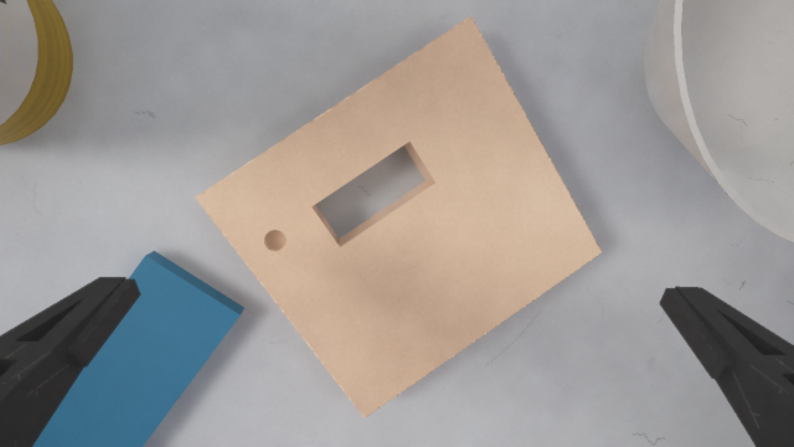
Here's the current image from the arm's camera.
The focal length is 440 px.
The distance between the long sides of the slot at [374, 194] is 0.5 inches.
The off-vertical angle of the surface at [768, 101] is 90°.
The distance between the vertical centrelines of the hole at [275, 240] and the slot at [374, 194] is 1.2 inches.
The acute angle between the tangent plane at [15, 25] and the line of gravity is 0°.
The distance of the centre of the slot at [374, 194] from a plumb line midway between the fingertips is 0.6 inches.
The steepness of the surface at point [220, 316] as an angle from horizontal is 0°.
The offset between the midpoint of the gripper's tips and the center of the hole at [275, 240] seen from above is 1.1 inches.
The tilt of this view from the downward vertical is 12°.
